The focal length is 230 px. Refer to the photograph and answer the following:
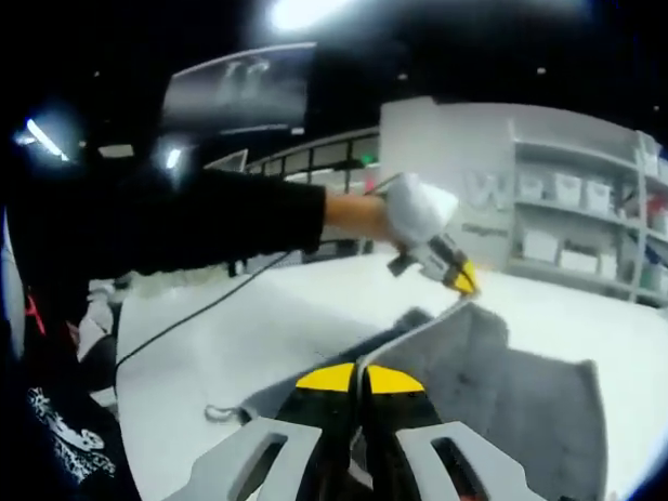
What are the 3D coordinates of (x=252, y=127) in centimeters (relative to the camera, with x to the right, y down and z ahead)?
(-24.8, -36.8, 58.4)

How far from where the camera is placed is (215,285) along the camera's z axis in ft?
1.86

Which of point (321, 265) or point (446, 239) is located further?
point (321, 265)

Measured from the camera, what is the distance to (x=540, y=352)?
240mm

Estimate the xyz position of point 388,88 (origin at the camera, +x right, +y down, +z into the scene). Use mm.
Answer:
(650, -2144, 2399)

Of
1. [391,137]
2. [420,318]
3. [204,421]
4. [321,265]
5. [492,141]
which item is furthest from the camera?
[391,137]

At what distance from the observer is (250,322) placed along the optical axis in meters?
0.38

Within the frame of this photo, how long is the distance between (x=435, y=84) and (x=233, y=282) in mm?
2961

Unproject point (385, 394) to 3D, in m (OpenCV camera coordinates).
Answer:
(0.019, 0.056, 0.075)

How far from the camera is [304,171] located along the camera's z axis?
4.62 metres

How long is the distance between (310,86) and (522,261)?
2.11 m

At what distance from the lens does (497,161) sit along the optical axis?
1.99 metres

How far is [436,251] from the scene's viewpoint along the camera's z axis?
0.939 ft

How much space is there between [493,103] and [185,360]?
10.836 ft

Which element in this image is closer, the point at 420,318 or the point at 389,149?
the point at 420,318

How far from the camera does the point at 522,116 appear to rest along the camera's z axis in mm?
1644

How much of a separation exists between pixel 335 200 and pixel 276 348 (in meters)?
0.23

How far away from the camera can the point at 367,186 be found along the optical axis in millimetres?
2834

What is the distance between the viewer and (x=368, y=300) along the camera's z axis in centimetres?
52.3

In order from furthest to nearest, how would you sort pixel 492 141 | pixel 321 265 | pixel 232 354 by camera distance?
pixel 492 141 → pixel 321 265 → pixel 232 354

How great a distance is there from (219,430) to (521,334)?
50.1cm

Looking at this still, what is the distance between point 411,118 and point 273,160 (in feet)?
12.16
